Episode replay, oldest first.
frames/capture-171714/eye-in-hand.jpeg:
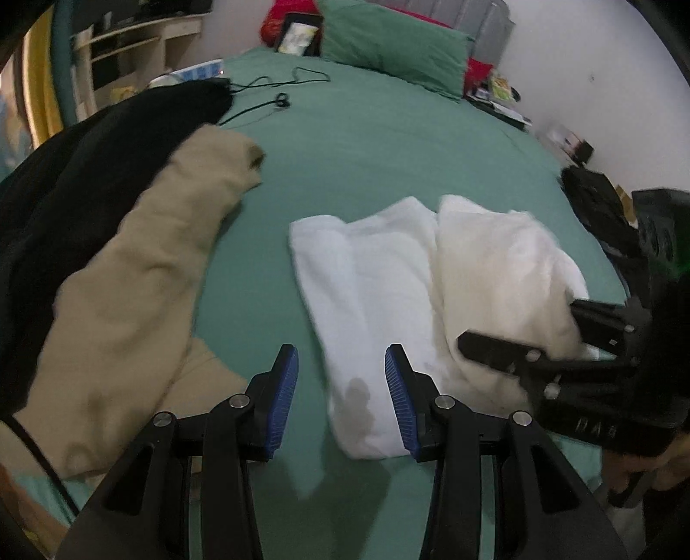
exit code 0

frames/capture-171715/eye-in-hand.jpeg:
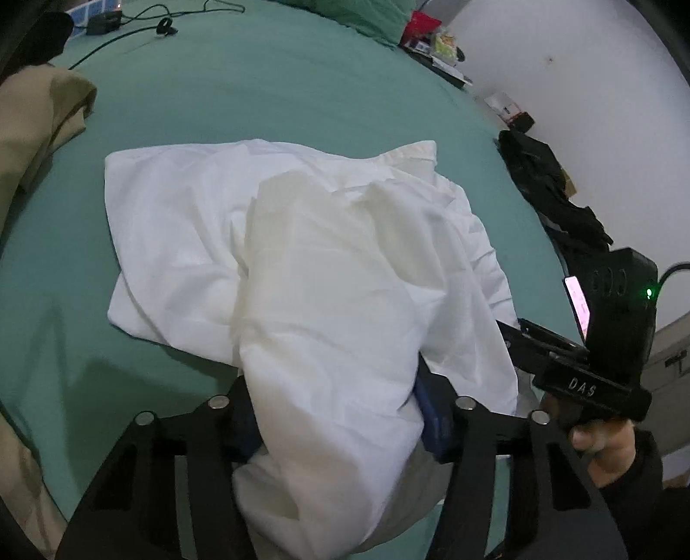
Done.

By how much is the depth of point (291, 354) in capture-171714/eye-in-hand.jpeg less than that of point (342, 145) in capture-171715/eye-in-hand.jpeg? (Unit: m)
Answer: 0.100 m.
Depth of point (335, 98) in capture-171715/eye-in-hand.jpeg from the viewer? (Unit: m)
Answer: 0.249 m.
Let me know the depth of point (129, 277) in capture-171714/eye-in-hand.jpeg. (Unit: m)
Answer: 0.110 m.
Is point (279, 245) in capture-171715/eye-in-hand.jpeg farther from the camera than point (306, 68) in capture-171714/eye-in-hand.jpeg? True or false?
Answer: False.
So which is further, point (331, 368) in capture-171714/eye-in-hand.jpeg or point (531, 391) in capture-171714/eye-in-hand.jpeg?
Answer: Point (331, 368) in capture-171714/eye-in-hand.jpeg.
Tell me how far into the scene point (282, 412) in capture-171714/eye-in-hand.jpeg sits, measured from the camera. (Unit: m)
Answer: 0.082 m.
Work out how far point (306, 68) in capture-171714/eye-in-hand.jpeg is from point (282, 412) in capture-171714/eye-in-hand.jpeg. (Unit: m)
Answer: 0.963 m.
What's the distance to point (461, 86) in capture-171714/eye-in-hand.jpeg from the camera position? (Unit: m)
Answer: 0.838 m.
